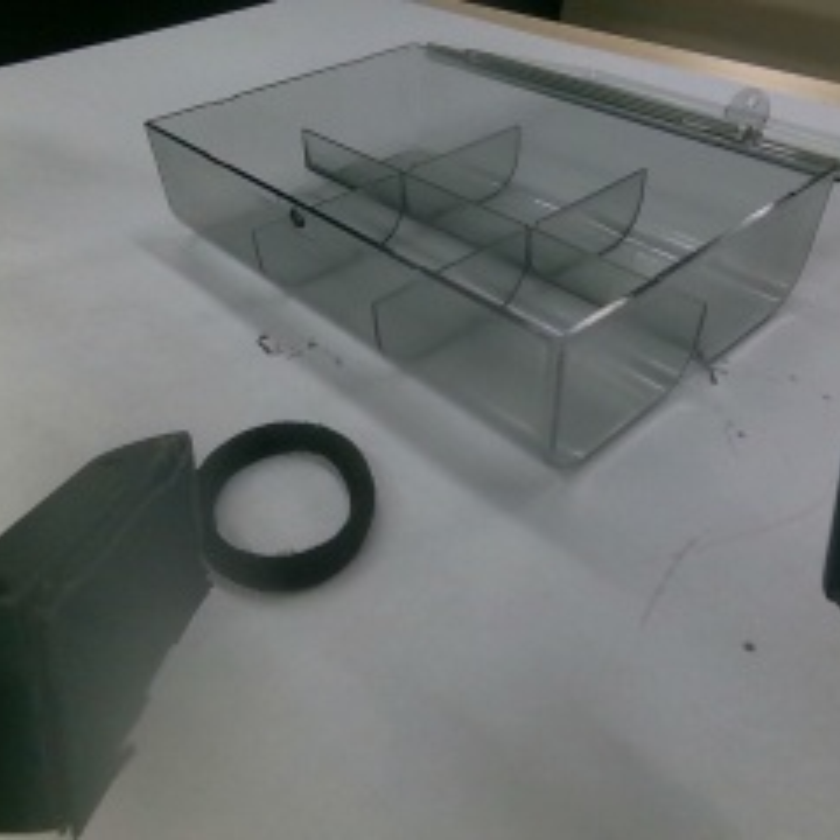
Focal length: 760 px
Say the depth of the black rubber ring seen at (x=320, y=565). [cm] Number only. 16.3
